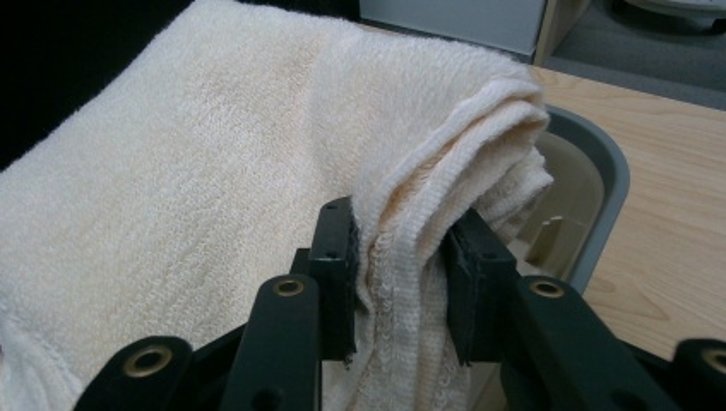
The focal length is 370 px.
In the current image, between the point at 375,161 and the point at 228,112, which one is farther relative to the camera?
the point at 228,112

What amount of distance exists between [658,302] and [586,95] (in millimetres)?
181

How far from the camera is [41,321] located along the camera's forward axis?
3.92 inches

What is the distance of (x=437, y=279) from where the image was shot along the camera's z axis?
3.18 inches

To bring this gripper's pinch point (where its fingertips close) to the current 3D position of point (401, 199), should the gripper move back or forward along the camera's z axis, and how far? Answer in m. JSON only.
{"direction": "back", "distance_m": 0.039}

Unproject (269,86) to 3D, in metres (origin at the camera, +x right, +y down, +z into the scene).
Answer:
(-0.026, -0.033, 0.103)

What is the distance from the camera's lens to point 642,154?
254 mm

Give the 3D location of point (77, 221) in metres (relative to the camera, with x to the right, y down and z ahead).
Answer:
(-0.081, 0.005, 0.105)

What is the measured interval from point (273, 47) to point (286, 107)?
1.9 centimetres

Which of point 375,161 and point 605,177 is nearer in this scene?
point 375,161

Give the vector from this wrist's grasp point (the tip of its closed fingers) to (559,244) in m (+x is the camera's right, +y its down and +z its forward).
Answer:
(0.087, 0.013, 0.069)

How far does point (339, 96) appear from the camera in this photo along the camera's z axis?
0.299 ft

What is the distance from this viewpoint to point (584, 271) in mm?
114

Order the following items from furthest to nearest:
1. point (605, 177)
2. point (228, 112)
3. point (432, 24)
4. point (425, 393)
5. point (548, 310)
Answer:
1. point (432, 24)
2. point (605, 177)
3. point (228, 112)
4. point (425, 393)
5. point (548, 310)

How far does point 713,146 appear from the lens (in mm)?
252

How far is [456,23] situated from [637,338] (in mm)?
1294

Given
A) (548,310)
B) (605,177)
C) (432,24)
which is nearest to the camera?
(548,310)

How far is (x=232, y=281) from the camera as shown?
9.4 cm

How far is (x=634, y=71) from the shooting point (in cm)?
120.8

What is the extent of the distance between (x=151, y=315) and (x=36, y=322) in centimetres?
3.4

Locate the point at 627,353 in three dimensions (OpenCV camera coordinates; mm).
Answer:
(36, 20, 50)

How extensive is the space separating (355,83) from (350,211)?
0.102ft

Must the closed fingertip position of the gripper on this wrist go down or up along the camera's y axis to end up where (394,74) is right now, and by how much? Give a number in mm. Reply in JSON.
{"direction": "up", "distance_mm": 36}

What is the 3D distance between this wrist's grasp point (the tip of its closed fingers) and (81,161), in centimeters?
9.7

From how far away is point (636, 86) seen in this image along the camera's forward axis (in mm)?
1162

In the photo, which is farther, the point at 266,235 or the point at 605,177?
the point at 605,177

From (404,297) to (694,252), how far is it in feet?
0.729
